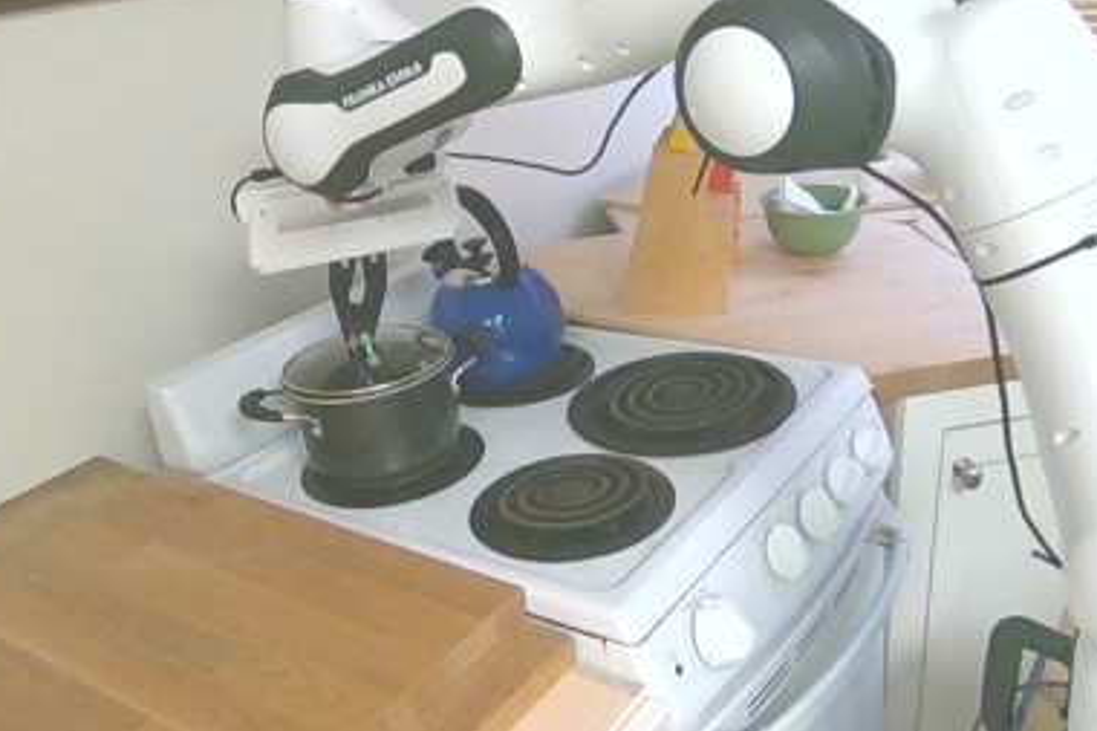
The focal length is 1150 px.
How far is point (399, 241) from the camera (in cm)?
108.0
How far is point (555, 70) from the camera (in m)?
0.75
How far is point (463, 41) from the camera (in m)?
0.75
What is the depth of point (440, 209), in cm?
107.7
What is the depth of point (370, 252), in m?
1.08
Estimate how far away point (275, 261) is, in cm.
104.1
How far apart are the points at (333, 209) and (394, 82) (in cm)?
27.4
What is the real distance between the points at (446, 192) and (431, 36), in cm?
31.1
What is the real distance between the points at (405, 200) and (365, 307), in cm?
11.8
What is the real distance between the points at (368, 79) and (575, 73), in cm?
14.9
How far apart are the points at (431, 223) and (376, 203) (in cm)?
5.8
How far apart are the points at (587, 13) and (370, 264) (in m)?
0.44
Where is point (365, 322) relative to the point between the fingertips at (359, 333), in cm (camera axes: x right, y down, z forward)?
0.9, -1.1, -1.7
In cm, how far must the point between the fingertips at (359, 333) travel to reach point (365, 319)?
2.5
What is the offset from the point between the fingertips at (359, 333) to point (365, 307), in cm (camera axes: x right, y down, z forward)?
1.0, -2.4, -2.6
